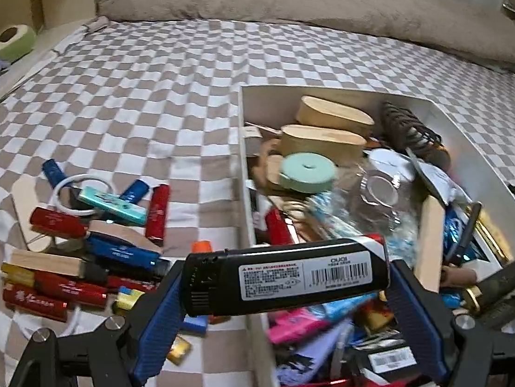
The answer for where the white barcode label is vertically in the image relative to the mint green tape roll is down.
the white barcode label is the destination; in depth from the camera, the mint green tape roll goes closer
